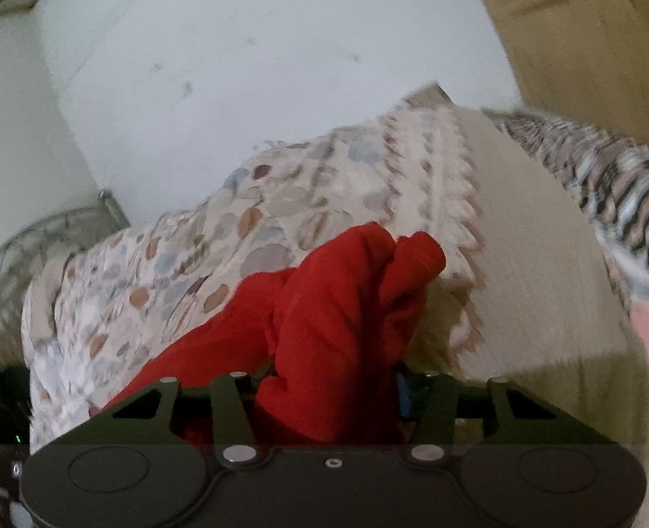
I want to know how far the pale wall at (266, 95) is from the patterned bedspread at (202, 266). Roughly is fine. Write numbers in words.
Answer:
One thousand eighty-three millimetres.
Is the surface at (489, 291) further away from the camera than the patterned bedspread at (202, 266)?
Answer:
No.
I need to know if the pale wall at (266, 95) is closer than 2000 millimetres to the camera.
Answer:
Yes.
How distant is the surface at (168, 145) from the surface at (579, 359)? Roughly is fine. Write numbers in words.
Answer:
One thousand eight hundred fifty-one millimetres.
Find which of the surface at (299, 242) and the surface at (579, 359) lies farther from the camera.
Answer:
The surface at (299, 242).
What is the depth value of the surface at (168, 145)? Roughly is fine. Write numbers in words.
Answer:
One thousand five hundred twenty-two millimetres.
The surface at (489, 291) is how far from the surface at (481, 90)? Roughly is fine. Write numbers in words.
Answer:
One thousand two hundred eighty-five millimetres.
